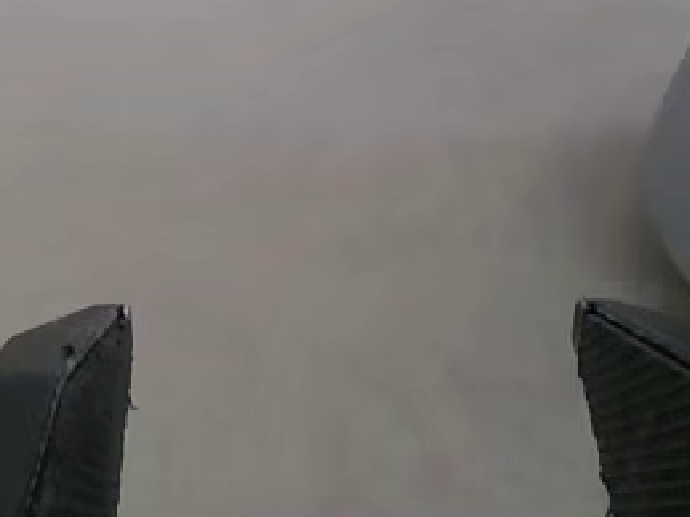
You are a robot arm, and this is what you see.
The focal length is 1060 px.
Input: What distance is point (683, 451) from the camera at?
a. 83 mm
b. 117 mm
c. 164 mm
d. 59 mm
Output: a.
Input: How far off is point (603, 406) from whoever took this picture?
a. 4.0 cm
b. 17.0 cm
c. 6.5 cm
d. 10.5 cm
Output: d.
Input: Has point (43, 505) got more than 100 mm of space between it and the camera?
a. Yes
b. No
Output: b.
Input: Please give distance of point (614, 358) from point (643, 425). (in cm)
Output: 0.8 cm.
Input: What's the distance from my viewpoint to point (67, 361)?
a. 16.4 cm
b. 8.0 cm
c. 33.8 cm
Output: b.
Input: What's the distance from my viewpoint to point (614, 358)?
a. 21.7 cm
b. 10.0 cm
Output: b.
